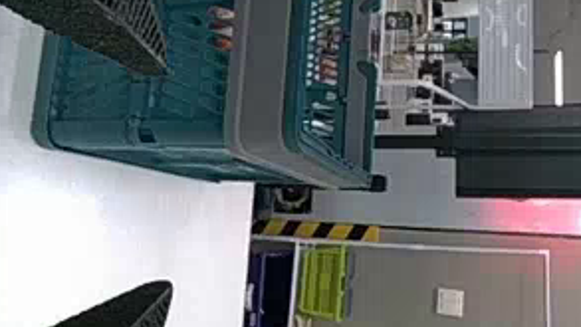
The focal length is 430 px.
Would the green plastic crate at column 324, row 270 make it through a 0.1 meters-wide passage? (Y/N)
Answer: N.
